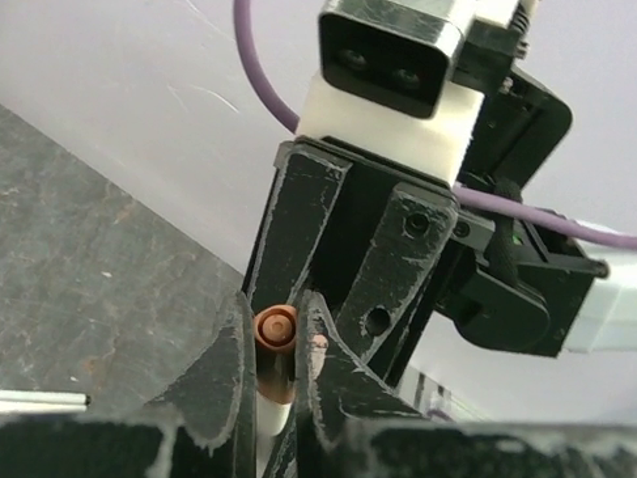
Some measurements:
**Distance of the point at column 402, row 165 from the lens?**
It's roughly 20.0 centimeters from the lens.

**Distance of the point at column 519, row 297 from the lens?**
It's roughly 27.0 centimeters from the lens.

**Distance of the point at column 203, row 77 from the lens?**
It's roughly 68.0 centimeters from the lens.

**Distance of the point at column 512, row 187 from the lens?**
It's roughly 27.1 centimeters from the lens.

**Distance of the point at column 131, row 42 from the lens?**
It's roughly 68.7 centimeters from the lens.

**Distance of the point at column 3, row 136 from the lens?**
It's roughly 67.6 centimeters from the lens.

